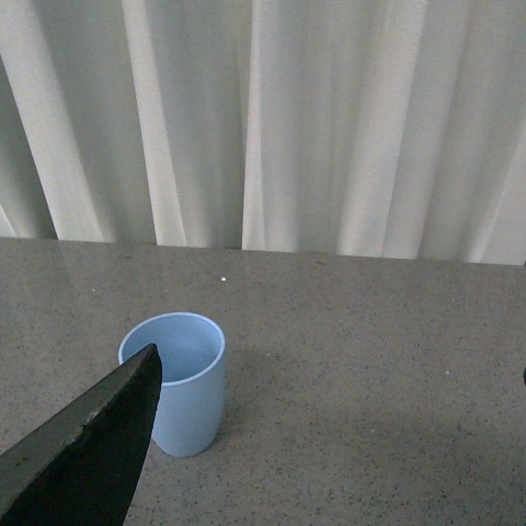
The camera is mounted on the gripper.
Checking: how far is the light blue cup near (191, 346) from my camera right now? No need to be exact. Roughly 38 centimetres.
